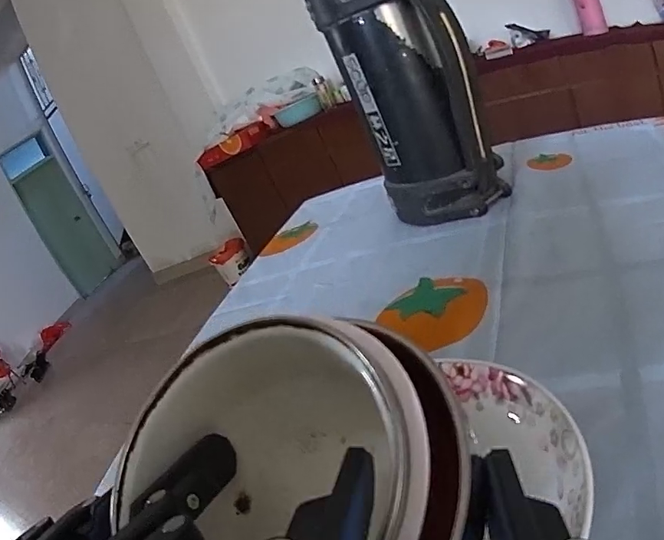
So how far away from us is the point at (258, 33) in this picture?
256.8 cm.
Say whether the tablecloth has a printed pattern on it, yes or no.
Yes, orange fruit with green leaves.
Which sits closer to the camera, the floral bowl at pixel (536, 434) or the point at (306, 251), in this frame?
The floral bowl at pixel (536, 434).
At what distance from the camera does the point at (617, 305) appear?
25.0 cm.
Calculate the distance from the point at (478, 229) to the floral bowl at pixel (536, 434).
28.2 cm.
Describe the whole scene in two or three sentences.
A black gripper is at a pale round container with a dark rim, on a table covered by a light cloth printed with orange fruit. A flower-patterned dish sits beside the container, and a large dark flask with a handle stands farther back. Behind the table are brown cabinets with assorted items on top, and a green door is off to the left.
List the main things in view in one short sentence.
There is a dark flask, a pale round container, a flower-patterned dish, a printed tablecloth, brown cabinets, a green door and a black gripper.
